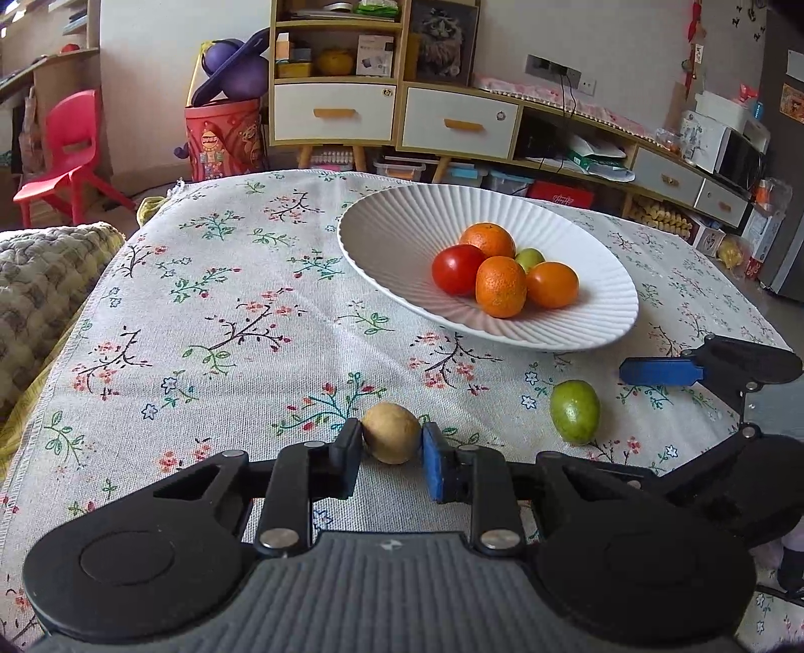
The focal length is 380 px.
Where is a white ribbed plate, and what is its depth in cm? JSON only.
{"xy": [382, 236], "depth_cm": 25.5}
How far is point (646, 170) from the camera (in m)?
1.116
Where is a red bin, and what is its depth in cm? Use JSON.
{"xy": [224, 138], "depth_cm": 94.2}
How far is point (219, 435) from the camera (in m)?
0.158
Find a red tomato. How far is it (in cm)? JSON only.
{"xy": [456, 269], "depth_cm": 22.8}
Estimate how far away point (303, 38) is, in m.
0.888
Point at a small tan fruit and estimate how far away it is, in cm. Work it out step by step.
Pixel: (391, 432)
Edge pixels: (387, 401), (398, 464)
Apparent size = √((398 − 387)² + (464 − 401)²) = 64 px
Actual size ≈ 2.6 cm
Distance from the camera = focal length × actual size ÷ apparent size = 380 × 2.6 ÷ 64 = 15.4 cm
